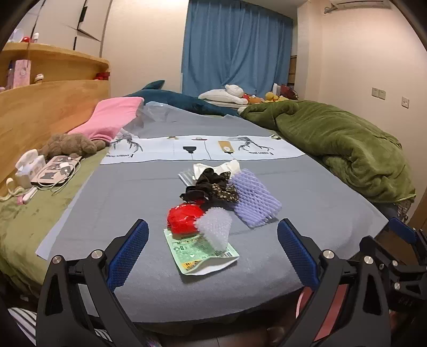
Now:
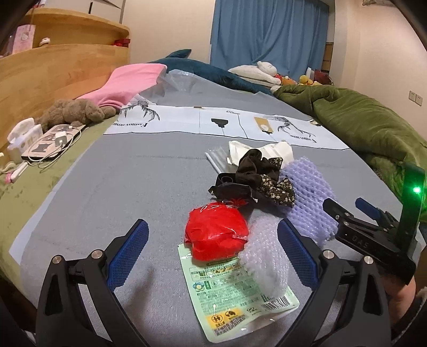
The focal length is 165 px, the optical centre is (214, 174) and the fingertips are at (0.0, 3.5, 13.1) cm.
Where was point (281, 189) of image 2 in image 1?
[227, 191]
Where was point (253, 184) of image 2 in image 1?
[207, 190]
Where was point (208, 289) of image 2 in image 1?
[182, 250]
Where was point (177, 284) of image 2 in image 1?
[164, 250]
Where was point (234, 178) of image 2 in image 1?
[195, 188]
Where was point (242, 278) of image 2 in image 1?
[202, 243]
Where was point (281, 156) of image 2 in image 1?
[231, 170]
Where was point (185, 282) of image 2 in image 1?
[169, 247]
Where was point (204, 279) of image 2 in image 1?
[180, 245]
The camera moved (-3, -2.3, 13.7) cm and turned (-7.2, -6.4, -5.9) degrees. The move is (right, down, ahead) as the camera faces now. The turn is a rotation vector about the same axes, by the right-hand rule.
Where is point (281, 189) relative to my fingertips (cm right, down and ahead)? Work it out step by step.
Match in image 1: (227, 191)
Lens distortion: too large to triangulate
Depth by eye ~ 23.4 cm
Right of the camera ~ 10.2 cm
Down from the camera ~ 2.3 cm
Offset = (right, down, depth) - fingertips = (10.2, 2.3, 23.4) - (0.0, 3.5, 13.1) = (10.2, -1.2, 10.3) cm
Between the fingers? no
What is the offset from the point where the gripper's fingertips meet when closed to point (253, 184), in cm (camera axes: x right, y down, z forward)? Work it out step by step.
Match in image 1: (207, 190)
Lens distortion: too large to triangulate
Depth by eye ~ 21.1 cm
Right of the camera ~ 5.2 cm
Down from the camera ~ 1.3 cm
Offset = (right, down, depth) - fingertips = (5.2, 1.3, 21.1) - (0.0, 3.5, 13.1) = (5.2, -2.2, 8.0) cm
Between the fingers? no
